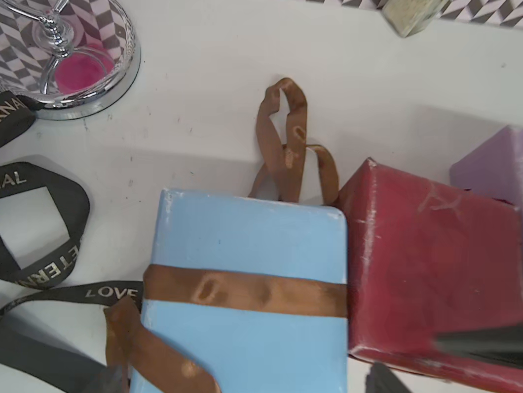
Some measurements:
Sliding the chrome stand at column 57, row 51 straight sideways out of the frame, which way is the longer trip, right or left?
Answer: Right.
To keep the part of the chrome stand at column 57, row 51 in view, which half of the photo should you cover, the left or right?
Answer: Right.
